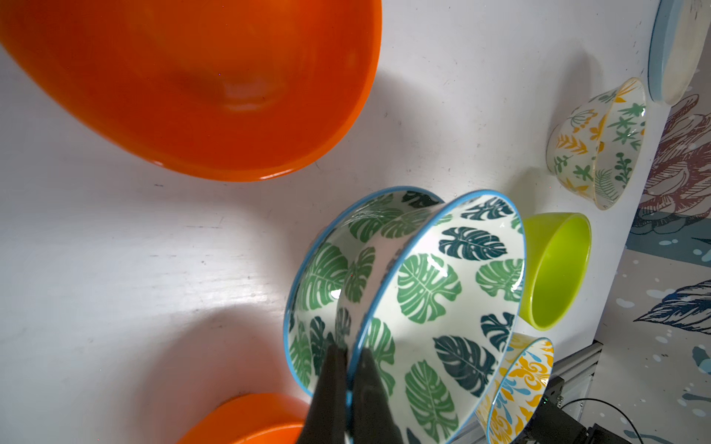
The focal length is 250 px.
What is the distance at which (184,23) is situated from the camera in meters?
0.105

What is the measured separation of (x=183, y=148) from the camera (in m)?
0.083

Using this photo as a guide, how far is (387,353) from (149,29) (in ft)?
0.617

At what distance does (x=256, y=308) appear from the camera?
15.9 centimetres

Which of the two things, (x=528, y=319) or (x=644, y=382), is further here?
(x=644, y=382)

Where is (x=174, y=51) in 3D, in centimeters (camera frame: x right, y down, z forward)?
(-7.5, -6.6, 10.5)

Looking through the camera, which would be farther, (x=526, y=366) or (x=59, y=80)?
(x=526, y=366)

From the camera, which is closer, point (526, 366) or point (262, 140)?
point (262, 140)

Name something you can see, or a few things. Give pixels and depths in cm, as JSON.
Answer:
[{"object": "top leaf bowl", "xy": [443, 293], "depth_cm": 16.2}]

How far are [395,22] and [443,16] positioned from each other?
45 millimetres

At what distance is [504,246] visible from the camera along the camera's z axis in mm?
140

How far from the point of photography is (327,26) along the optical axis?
108 millimetres

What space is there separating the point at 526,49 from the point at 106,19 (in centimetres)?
30.0

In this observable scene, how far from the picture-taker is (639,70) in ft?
1.212

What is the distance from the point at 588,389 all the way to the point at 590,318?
252mm

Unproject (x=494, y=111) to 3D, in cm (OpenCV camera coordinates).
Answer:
(13.1, -9.1, 22.9)

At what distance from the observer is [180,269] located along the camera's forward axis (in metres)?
0.133

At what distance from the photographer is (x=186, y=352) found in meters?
0.144
